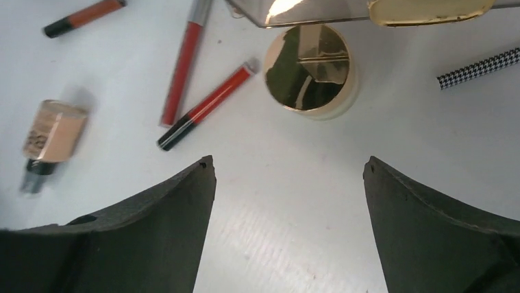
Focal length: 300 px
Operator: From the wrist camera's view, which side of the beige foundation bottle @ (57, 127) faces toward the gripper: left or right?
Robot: right
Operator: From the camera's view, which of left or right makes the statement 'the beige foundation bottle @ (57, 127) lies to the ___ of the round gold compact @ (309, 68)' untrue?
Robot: right
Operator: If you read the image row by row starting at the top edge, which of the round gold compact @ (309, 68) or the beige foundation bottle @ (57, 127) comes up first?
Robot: the round gold compact
